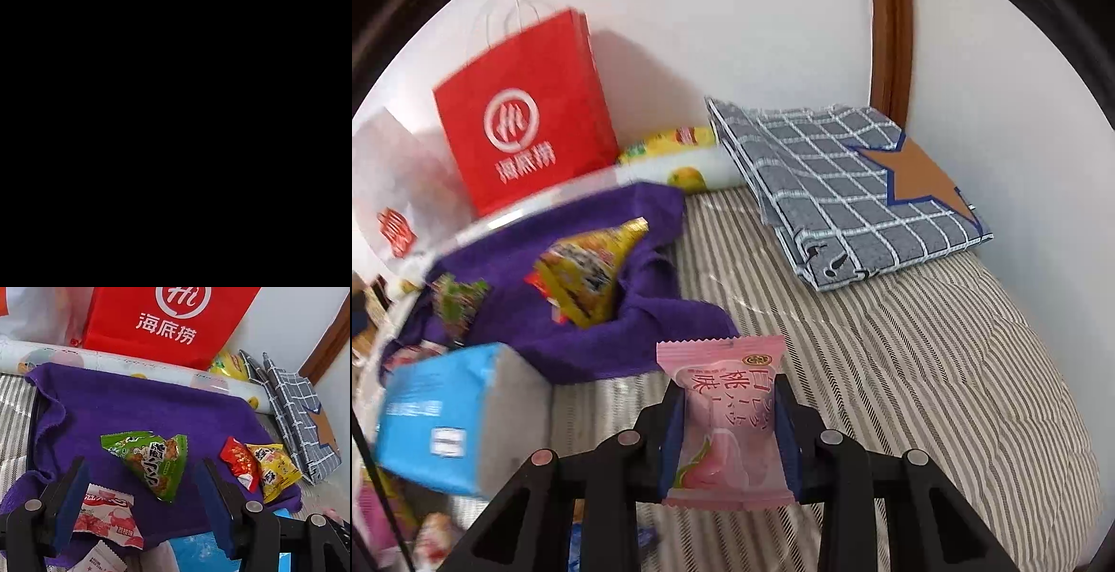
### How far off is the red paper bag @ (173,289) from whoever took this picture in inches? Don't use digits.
Eleven inches.

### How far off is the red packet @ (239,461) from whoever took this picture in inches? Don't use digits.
Twelve inches.

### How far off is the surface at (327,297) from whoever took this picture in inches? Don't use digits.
Nineteen inches.

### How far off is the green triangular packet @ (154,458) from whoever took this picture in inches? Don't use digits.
Eight inches.

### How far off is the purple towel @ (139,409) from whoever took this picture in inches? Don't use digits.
Twelve inches.

